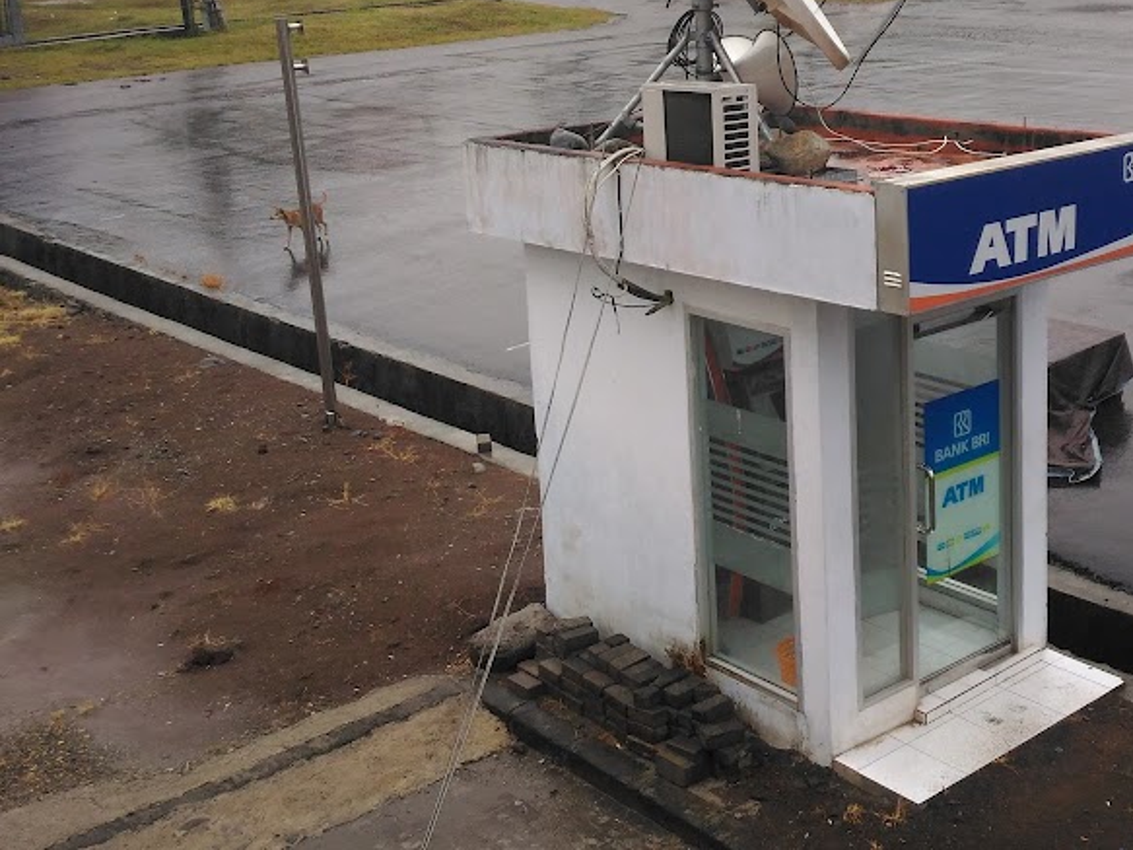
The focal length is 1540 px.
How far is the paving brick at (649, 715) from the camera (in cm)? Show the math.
Edge pixels: (626, 717), (671, 716)
Actual size ~ 20.8 cm
Apparent size = sqrt((671 - 626)**2 + (717 - 716)**2) = 45 px
Depth = focal length * actual size / apparent size = 1540 * 20.8 / 45 = 711.8 cm
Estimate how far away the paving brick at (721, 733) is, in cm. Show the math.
Edge pixels: (698, 738), (746, 730)
Actual size ~ 22.3 cm
Apparent size = sqrt((746 - 698)**2 + (738 - 730)**2) = 49 px
Depth = focal length * actual size / apparent size = 1540 * 22.3 / 49 = 700.9 cm
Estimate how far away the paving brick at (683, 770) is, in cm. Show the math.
Edge pixels: (654, 760), (703, 779)
Actual size ~ 23.8 cm
Apparent size = sqrt((703 - 654)**2 + (779 - 760)**2) = 53 px
Depth = focal length * actual size / apparent size = 1540 * 23.8 / 53 = 691.5 cm
